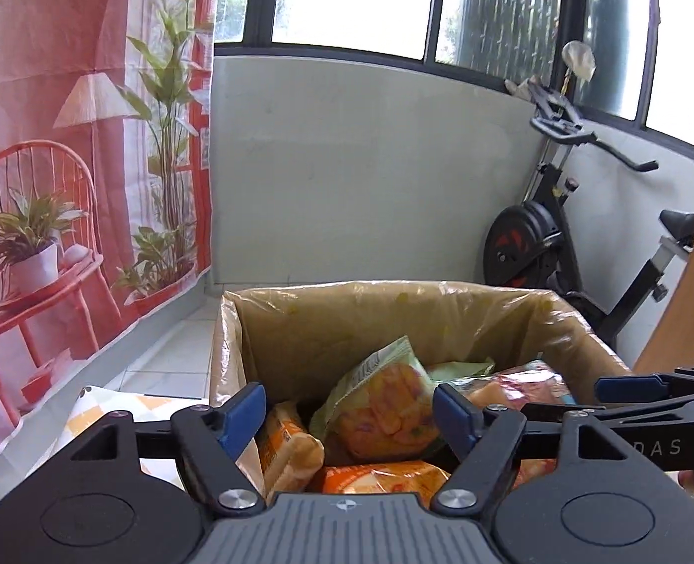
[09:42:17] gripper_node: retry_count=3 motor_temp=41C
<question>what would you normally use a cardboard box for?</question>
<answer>it's for storing or carrying things.</answer>
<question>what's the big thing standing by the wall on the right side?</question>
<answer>it's an exercise bike.</answer>
<question>Is the camera more than 60 cm away from the black exercise bike at (543, 244)? Answer yes or no.</question>
<answer>Yes.</answer>
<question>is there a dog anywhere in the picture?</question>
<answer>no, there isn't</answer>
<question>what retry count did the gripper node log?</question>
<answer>3 retries</answer>
<question>Please report the distance between the lens and point (332, 366).</question>
<answer>29.2 cm.</answer>
<question>What's the z-distance of the narrow orange pack at (287, 445) from the camera?</question>
<answer>19.3 cm.</answer>
